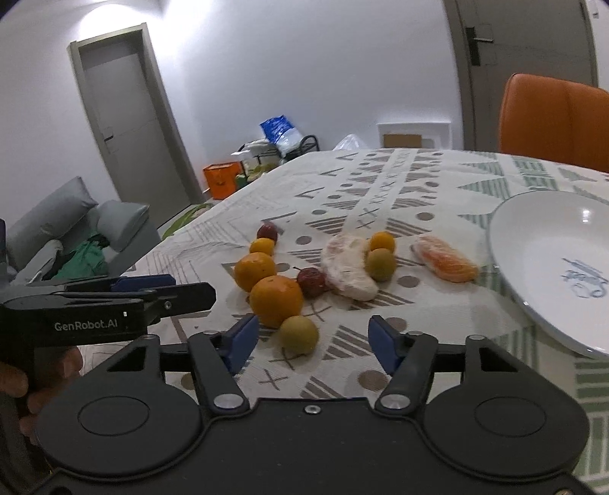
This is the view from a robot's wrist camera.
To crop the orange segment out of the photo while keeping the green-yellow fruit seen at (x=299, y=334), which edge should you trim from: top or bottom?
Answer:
Top.
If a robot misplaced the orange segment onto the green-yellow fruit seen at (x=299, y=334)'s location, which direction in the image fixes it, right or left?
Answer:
Right.
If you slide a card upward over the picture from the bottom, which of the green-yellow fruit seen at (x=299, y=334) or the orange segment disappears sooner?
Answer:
The green-yellow fruit.
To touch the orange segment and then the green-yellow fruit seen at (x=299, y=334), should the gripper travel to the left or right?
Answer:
Left.
